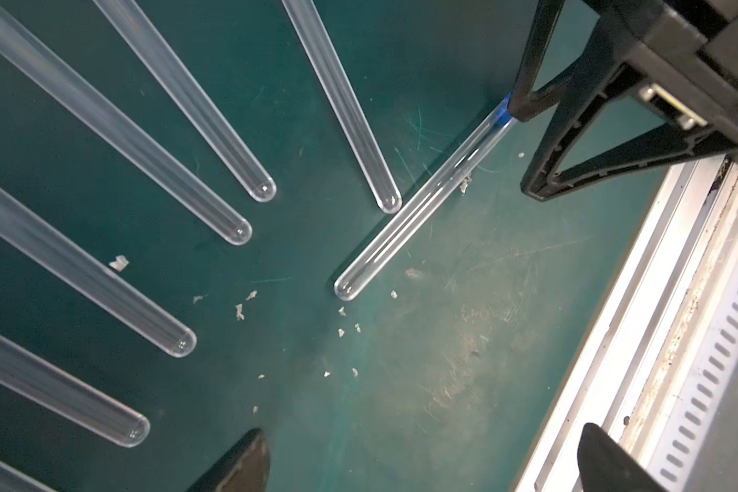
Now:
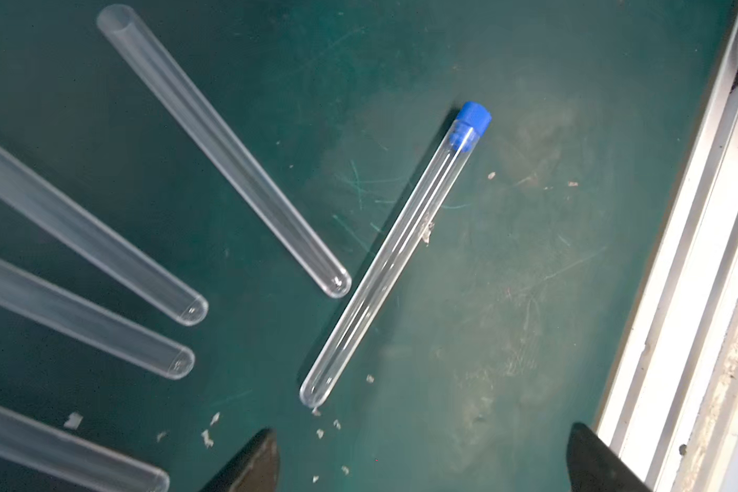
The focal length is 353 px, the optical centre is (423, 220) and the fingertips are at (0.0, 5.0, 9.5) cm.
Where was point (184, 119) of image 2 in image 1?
[299, 33]
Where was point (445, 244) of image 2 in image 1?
[476, 198]
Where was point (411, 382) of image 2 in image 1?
[426, 307]
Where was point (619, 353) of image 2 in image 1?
[589, 328]
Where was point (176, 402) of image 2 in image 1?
[222, 271]
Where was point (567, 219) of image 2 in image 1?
[570, 206]
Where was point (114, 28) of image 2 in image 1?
out of view
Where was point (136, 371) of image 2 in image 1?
[199, 229]
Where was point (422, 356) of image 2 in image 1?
[440, 286]
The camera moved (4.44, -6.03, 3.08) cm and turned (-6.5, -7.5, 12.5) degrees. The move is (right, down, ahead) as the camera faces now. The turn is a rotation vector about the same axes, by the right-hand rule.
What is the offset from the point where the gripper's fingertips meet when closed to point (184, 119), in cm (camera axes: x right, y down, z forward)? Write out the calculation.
Same point in image 1: (299, 33)
Lens distortion: small
Corrected for the turn = (299, 33) rotated by (6.5, 7.5, -12.5) degrees = (301, 16)
Disparity in x = 301 − 184 = 117 px
Pixels from centre = 301 − 423 = -122 px
Depth = (focal length × move right − pixels from centre × move ahead) / disparity = (353 × 4.44 − (-122) × 3.08) / 117 = (1567.32 − (-375.76)) / 117 = 1943.08 / 117 = 16.6 cm
Right of the camera ≈ -11.2 cm
Down from the camera ≈ -4.5 cm
Offset = (right, down, depth) − fingertips = (-11.2, -4.5, 16.6) − (0.0, 5.0, 9.5) = (-11.2, -9.5, 7.1) cm
Is that point where the fingertips would close? no
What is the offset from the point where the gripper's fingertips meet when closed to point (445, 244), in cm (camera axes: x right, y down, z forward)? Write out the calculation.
Same point in image 1: (476, 198)
Lens distortion: small
Corrected for the turn = (476, 198) rotated by (6.5, 7.5, -12.5) degrees = (515, 140)
Disparity in y = 140 − 244 = -104 px
Pixels from centre = 140 − 220 = -80 px
Depth = (focal length × move down − pixels from centre × move ahead) / disparity = (353 × (-6.03) − (-80) × 3.08) / (-104) = (-2128.59 − (-246.4)) / (-104) = -1882.19 / (-104) = 18.1 cm
Right of the camera = (x − centre x) × depth / focal length = (445 − 423) × 18.1 / 353 = 1.1 cm
Down from the camera = (y − centre y) × depth / focal length = (244 − 220) × 18.1 / 353 = 1.2 cm
Offset = (right, down, depth) − fingertips = (1.1, 1.2, 18.1) − (0.0, 5.0, 9.5) = (1.1, -3.8, 8.6) cm
Is that point where the fingertips would close? no
